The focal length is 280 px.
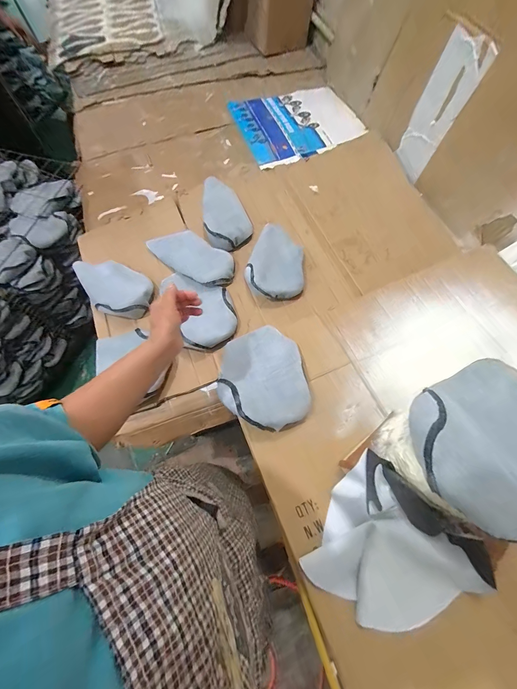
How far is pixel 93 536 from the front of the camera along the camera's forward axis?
19.2cm

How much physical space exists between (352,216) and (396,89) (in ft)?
1.777

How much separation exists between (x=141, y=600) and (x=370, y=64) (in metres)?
1.588

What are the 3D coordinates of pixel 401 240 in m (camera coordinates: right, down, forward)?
(0.515, -0.376, 0.994)

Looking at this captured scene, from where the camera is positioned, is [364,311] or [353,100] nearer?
[364,311]

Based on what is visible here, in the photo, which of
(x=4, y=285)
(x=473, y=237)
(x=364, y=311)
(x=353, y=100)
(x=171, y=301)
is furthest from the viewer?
(x=353, y=100)

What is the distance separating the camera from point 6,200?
4.028 feet

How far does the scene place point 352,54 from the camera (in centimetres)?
108.1

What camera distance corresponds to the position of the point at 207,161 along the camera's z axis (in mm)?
1130

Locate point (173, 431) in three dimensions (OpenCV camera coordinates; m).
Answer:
(-0.227, 0.232, 0.737)

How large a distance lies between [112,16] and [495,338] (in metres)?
2.290

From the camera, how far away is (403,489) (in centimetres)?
44.5

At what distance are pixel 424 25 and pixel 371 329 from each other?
1.038 m

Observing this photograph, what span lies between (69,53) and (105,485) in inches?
84.89

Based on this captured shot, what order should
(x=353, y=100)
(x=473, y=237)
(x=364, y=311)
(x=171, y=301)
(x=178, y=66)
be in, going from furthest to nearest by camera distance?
(x=178, y=66)
(x=353, y=100)
(x=473, y=237)
(x=364, y=311)
(x=171, y=301)

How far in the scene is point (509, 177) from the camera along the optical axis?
87.5cm

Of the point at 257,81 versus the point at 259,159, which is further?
the point at 257,81

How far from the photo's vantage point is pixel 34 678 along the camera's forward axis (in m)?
0.133

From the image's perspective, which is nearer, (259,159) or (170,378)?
(170,378)

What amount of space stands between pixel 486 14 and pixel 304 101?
638 mm

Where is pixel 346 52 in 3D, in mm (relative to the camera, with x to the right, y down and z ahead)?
(358, -1190, 1124)

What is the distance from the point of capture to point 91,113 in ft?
4.080

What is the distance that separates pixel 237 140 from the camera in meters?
1.101
